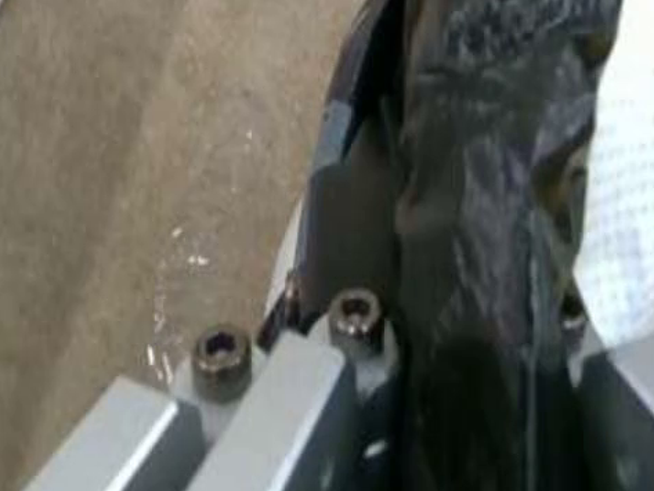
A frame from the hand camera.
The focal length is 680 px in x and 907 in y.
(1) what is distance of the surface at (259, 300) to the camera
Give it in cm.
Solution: Approximately 54.5 cm
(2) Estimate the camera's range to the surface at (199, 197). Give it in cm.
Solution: Approximately 55.2 cm
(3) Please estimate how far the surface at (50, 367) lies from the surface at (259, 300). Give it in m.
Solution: Approximately 0.155 m
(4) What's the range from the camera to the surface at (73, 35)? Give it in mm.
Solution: Approximately 568 mm
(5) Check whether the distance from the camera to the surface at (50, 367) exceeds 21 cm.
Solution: Yes
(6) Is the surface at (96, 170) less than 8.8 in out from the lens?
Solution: No
